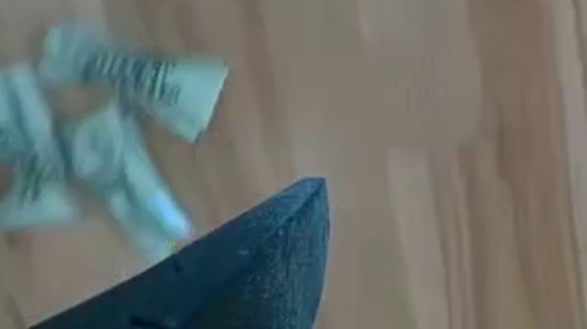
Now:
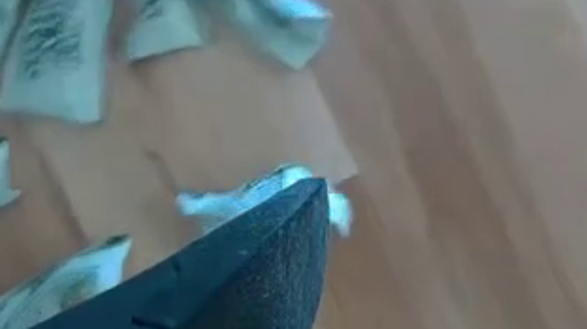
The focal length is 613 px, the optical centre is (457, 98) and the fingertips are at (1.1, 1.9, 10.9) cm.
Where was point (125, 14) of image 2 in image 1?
[0, 184]
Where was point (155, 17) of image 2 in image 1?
[31, 199]
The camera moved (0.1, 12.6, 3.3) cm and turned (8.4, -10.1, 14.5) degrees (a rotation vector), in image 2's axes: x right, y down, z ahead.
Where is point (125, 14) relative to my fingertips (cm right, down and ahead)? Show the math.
Same point in image 1: (0, 184)
Lens distortion: small
With the camera's turn undone = (0, 184) rotated by (-8.4, 10.1, -14.5) degrees = (177, 357)
Parallax in y = 357 - 14 = 343 px
Pixels from centre = 357 - 98 = 259 px
Depth = (focal length × move down - pixels from centre × move ahead) / parallax = (613 × 12.6 - 259 × 3.3) / 343 = (7723.8 - 854.7) / 343 = 6869.1 / 343 = 20.0 cm
Right of the camera ≈ -11.0 cm
Down from the camera ≈ -2.8 cm
Offset = (right, down, depth) - fingertips = (-11.0, -2.8, 20.0) - (1.1, 1.9, 10.9) = (-12.1, -4.7, 9.1) cm
Would the fingertips close on that exact spot? no
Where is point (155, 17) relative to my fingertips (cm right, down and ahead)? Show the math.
Same point in image 1: (31, 199)
Lens distortion: small
With the camera's turn undone = (31, 199) rotated by (-8.4, 10.1, -14.5) degrees = (206, 366)
Parallax in y = 366 - 17 = 349 px
Pixels from centre = 366 - 98 = 268 px
Depth = (focal length × move down - pixels from centre × move ahead) / parallax = (613 × 12.6 - 268 × 3.3) / 349 = (7723.8 - 884.4) / 349 = 6839.4 / 349 = 19.6 cm
Right of the camera = (x - centre x) × depth / focal length = (155 - 457) × 19.6 / 613 = -9.7 cm
Down from the camera = (y - centre y) × depth / focal length = (17 - 98) × 19.6 / 613 = -2.6 cm
Offset = (right, down, depth) - fingertips = (-9.7, -2.6, 19.6) - (1.1, 1.9, 10.9) = (-10.8, -4.5, 8.7) cm
Would the fingertips close on that exact spot? no
